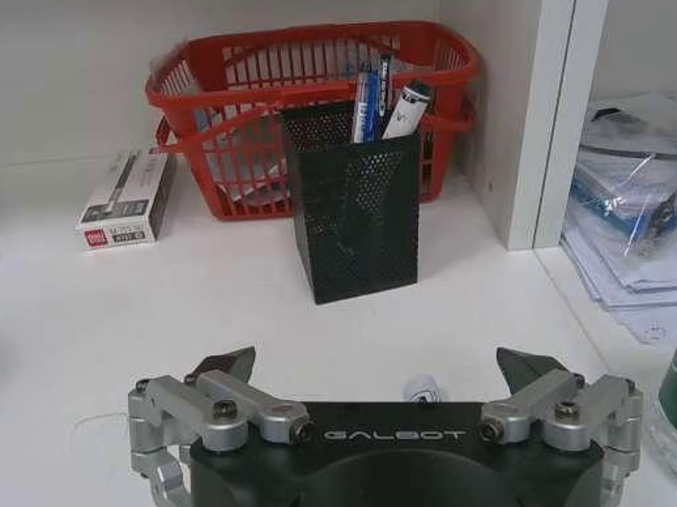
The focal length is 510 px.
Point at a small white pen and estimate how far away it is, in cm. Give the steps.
Pixel: (422, 388)
Opposite edges: (404, 388), (439, 388)
Size in pixels = 439 - 404 = 35 px
True size ≈ 1.8 cm
Distance from the camera = focal length × true size / size in pixels = 510 × 1.8 / 35 = 26.2 cm
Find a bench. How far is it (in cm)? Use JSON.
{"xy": [97, 354], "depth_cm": 31.3}
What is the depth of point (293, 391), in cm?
28.2
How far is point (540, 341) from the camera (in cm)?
30.1
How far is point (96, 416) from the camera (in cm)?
27.5
